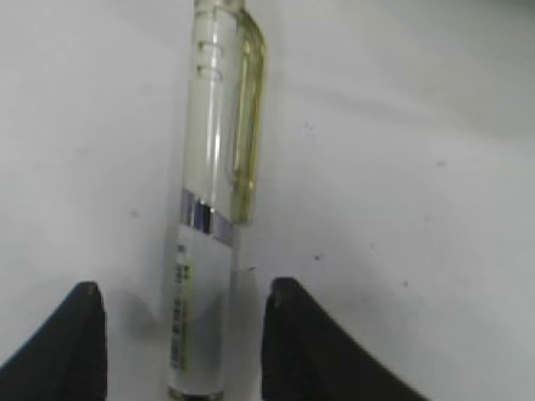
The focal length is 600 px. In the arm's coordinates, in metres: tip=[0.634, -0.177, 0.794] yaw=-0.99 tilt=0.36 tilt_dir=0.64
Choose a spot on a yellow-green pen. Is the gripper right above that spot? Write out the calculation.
Yellow-green pen: at (209, 220)
Where the gripper would land: (180, 295)
Offset right in the image ≈ 0.006 m
Offset up in the image ≈ 0.015 m
Image right, in the arm's axes = (cos(yaw), sin(yaw)) = (cos(-0.99), sin(-0.99)) = (0.549, -0.836)
Image up, in the arm's axes = (-sin(yaw), cos(yaw)) = (0.836, 0.549)
Move = offset right × image right + offset up × image up = 0.006 × (0.549, -0.836) + 0.015 × (0.836, 0.549) = (0.016, 0.003) m
Target = tip + move = (0.634, -0.177) + (0.016, 0.003) = (0.650, -0.174) m
Length of the move = √(0.016² + 0.003²) = 0.016 m
Lined up (within 0.02 m)? 0.016 < 0.02, so yes
